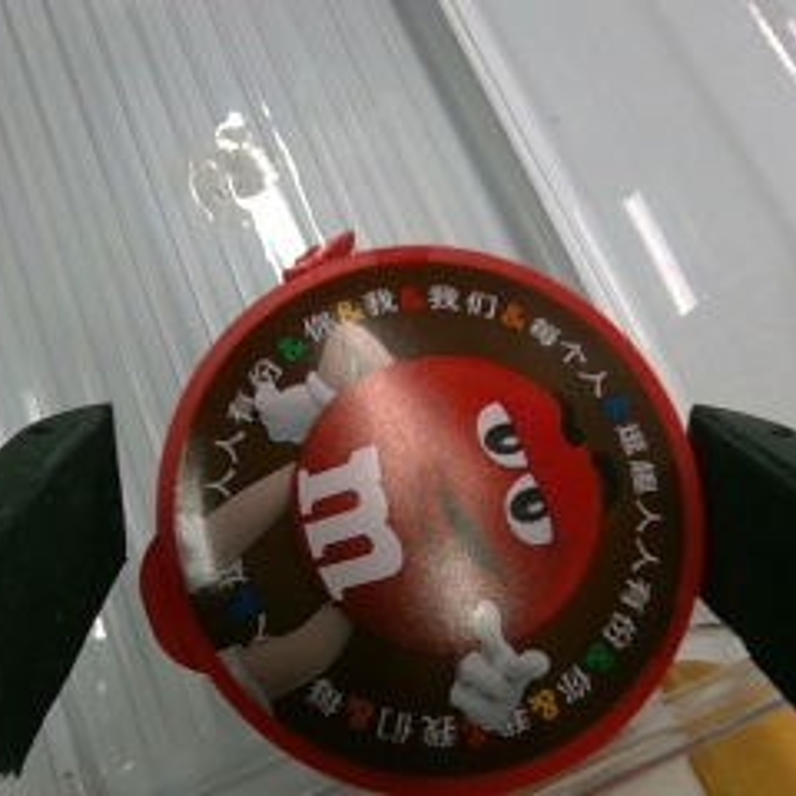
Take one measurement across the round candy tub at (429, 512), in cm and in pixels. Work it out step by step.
Real size ≈ 5.8 cm
Opposite edges: (253, 721), (607, 321)
Size in pixels = √((607 - 253)² + (721 - 321)²) = 534 px
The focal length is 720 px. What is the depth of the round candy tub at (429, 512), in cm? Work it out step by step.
Depth = focal length · real size / size in pixels = 720 · 5.8 / 534 = 7.8 cm
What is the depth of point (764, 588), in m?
0.08
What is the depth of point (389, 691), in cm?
7.5
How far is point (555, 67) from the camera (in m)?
0.20
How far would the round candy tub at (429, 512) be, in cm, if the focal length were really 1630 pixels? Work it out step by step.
Depth = focal length · real size / size in pixels = 1630 · 5.8 / 534 = 17.7 cm
